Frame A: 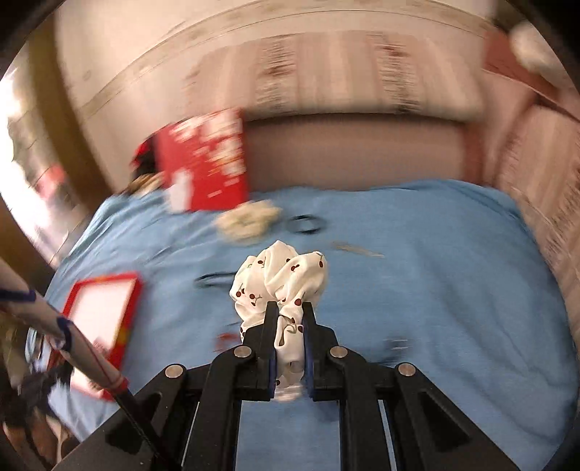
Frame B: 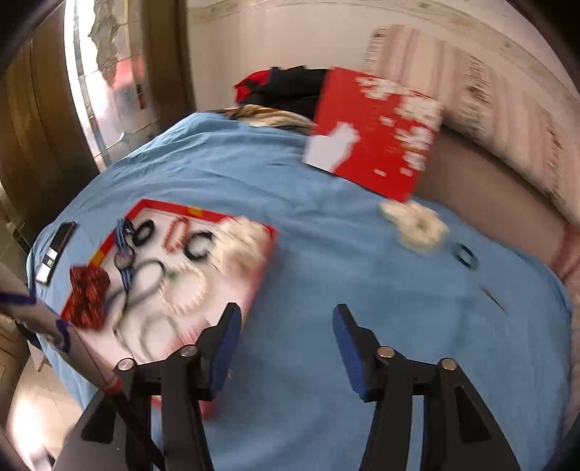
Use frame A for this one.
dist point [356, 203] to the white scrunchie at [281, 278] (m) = 0.38
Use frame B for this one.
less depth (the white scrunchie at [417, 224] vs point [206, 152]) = white scrunchie at [417, 224]
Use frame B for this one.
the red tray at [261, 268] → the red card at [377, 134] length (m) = 0.33
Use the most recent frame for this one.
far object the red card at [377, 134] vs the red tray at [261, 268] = red card
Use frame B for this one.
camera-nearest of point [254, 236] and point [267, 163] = point [254, 236]
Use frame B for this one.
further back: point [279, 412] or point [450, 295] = point [450, 295]
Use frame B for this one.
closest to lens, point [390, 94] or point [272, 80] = point [390, 94]
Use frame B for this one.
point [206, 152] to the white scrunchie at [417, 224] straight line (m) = 0.49
